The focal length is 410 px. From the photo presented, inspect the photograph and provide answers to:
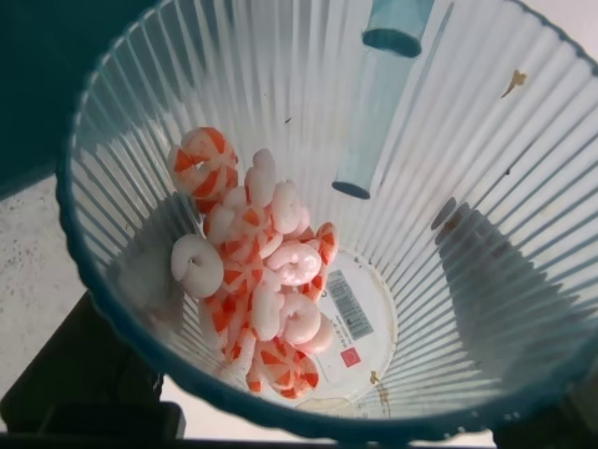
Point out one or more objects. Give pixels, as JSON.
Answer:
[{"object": "cup", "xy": [358, 213]}, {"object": "solid", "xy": [252, 293]}]

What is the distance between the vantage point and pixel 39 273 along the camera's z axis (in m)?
0.279

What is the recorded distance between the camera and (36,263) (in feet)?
0.884

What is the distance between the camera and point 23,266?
0.843 ft

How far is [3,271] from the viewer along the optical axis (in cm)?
24.0

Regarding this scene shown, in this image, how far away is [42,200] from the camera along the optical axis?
242 millimetres

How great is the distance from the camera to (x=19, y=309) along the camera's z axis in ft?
0.914

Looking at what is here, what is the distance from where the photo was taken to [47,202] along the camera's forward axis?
248 mm

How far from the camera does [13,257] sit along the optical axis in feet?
0.798
